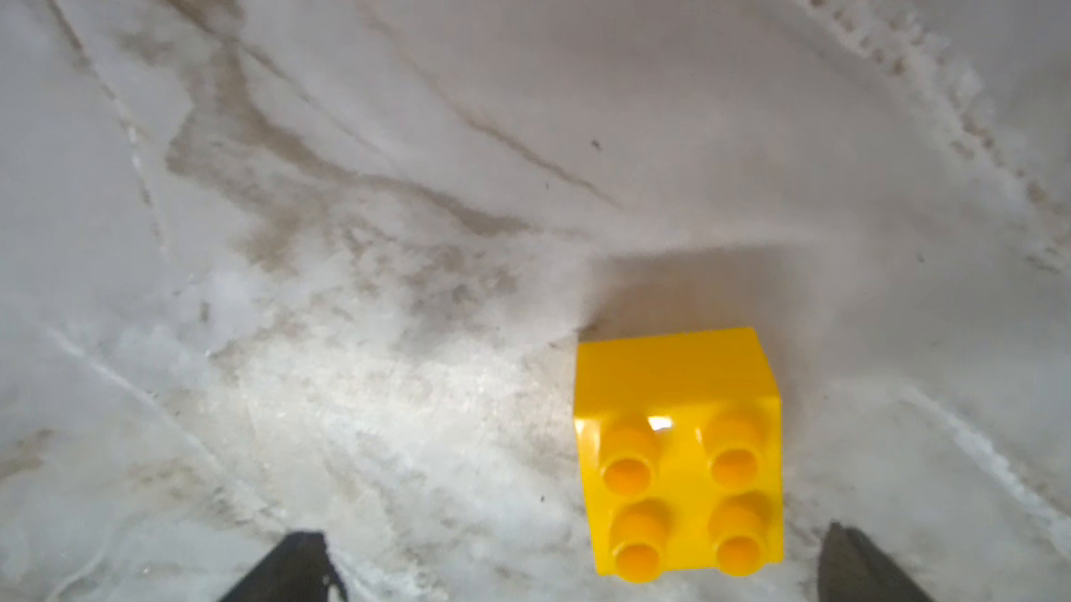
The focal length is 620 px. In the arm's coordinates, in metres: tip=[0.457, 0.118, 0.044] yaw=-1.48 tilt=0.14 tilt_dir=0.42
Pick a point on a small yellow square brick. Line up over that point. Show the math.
Small yellow square brick: pixel (678, 455)
Where the gripper would land: (584, 524)
Gap right in the image ~ 0.014 m
Gap up in the image ~ 0.014 m
Image right, in the arm's axes = (cos(yaw), sin(yaw)) = (cos(-1.48), sin(-1.48)) = (0.091, -0.996)
Image up, in the arm's axes = (-sin(yaw), cos(yaw)) = (0.996, 0.091)
Move = gap right * image right + gap up * image up = 0.014 * (0.091, -0.996) + 0.014 * (0.996, 0.091) = (0.015, -0.013) m
Target = tip + move = (0.457, 0.118) + (0.015, -0.013) = (0.472, 0.105) m
Distance to move = sqrt(0.015**2 + (-0.013)**2) = 0.01985 m
Lined up to begin with (within 0.02 m)? 0.01985 < 0.02, so yes
